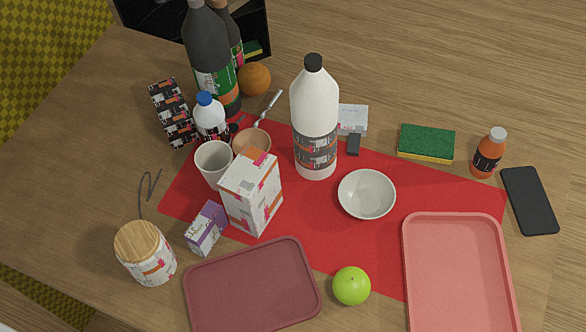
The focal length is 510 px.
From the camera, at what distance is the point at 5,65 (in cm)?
109.4

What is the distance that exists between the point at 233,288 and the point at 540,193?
2.071 feet

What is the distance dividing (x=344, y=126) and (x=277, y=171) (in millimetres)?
237

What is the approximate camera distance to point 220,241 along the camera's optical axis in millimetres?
1003

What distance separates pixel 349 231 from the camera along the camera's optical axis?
1000mm

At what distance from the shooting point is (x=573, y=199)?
74.81 inches

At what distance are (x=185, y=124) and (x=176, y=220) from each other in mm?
204

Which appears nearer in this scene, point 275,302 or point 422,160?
point 275,302

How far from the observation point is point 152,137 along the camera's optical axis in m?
1.148

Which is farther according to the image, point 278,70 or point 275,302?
point 278,70

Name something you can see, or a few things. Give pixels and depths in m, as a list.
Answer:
- tray (253, 289): 0.944 m
- box (173, 113): 1.079 m
- bottle (211, 55): 0.997 m
- sponge (426, 144): 1.072 m

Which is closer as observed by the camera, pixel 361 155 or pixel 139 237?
pixel 139 237

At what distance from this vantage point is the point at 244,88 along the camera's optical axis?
3.792 ft

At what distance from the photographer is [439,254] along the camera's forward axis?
96.2 centimetres

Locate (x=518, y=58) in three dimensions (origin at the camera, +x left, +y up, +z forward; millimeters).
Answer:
(-1015, 483, 2290)

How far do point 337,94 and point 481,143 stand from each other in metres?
0.315

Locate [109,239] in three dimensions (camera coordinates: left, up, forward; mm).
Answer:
(367, -147, 1017)

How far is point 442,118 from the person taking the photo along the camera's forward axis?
83.92 inches
